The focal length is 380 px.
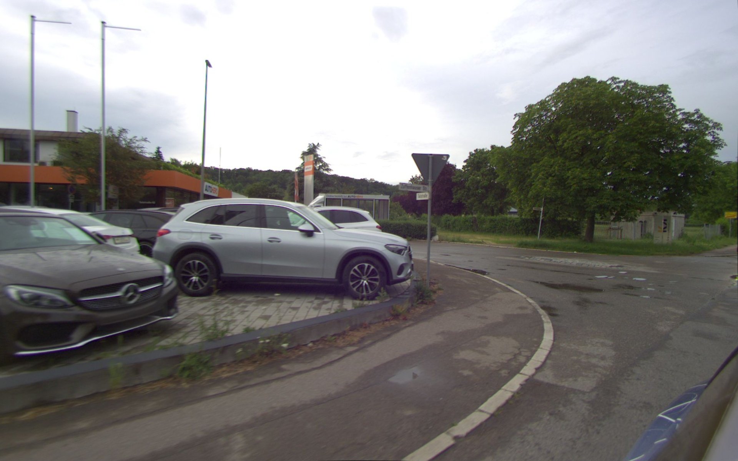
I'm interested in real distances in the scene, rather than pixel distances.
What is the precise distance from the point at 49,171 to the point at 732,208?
72.2 meters

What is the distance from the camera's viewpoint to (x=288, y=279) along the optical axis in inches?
251

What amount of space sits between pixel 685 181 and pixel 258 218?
78.9 feet

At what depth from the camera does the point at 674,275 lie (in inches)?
455

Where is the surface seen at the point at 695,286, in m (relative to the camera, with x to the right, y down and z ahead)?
(8.28, 1.45, 9.53)

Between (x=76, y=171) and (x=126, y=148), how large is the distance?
3291 mm

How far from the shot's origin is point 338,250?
6308 mm

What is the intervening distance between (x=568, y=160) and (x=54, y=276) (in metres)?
23.6

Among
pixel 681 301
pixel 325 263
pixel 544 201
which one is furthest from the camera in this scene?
pixel 544 201

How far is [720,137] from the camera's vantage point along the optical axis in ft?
61.9

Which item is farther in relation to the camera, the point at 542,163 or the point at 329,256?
the point at 542,163

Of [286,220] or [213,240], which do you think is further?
[286,220]

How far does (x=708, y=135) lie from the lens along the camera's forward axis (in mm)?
18466

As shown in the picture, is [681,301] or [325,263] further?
[681,301]

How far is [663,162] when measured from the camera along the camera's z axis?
2291 centimetres

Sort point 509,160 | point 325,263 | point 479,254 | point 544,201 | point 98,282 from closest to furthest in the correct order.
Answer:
point 98,282 < point 325,263 < point 479,254 < point 544,201 < point 509,160

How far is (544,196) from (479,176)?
85.9ft

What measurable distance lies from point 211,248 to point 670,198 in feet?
91.5

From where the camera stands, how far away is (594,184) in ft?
68.2

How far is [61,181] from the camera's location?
1137 inches

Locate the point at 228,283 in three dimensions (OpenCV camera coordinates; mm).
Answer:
(-2672, 1086, 7551)

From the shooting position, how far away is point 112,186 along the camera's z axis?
81.8 ft

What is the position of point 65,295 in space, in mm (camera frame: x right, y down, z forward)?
(-2727, 608, 3481)
